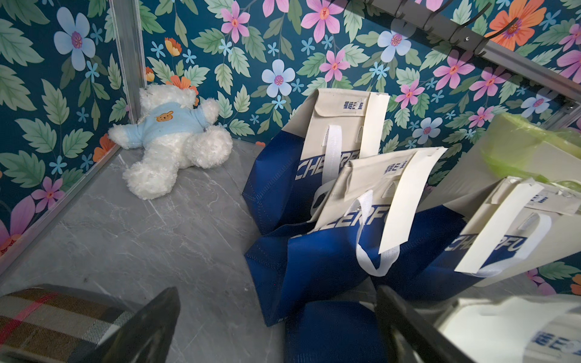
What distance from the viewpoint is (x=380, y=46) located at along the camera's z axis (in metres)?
0.509

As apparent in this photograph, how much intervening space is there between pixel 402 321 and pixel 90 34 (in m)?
0.605

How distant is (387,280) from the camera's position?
336 millimetres

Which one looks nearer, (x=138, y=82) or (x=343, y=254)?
(x=343, y=254)

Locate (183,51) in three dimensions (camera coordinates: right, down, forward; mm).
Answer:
(-235, -299, 495)

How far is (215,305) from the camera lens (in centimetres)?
29.9

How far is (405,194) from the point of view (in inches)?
9.64

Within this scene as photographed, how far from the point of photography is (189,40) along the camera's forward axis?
0.481 metres

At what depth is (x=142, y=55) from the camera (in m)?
0.494

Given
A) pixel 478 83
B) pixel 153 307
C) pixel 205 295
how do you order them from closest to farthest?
pixel 153 307
pixel 205 295
pixel 478 83

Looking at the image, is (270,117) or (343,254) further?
(270,117)

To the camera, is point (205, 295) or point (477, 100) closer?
point (205, 295)

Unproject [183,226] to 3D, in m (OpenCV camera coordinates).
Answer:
(-0.176, 0.074, 0.370)

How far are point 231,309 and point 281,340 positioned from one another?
0.083 metres

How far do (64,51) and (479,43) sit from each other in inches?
33.50

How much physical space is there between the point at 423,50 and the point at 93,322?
787 mm

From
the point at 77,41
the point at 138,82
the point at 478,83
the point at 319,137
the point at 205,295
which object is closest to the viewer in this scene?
the point at 319,137

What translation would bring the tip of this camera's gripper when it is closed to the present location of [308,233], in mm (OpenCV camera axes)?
(31, 4, 138)

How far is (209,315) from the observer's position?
0.948 ft

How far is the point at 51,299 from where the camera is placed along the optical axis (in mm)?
227

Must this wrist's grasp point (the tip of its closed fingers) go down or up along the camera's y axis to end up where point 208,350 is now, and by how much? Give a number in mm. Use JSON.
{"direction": "down", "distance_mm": 152}

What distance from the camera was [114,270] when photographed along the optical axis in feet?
0.958

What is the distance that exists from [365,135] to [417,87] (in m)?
0.372

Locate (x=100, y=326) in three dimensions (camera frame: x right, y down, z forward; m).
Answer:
(-0.193, 0.145, 0.218)

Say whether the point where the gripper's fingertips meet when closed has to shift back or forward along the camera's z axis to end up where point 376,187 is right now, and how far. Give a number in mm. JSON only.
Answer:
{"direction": "forward", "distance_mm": 134}

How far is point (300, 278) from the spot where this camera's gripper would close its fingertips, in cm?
17.7

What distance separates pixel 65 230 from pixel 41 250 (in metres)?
0.034
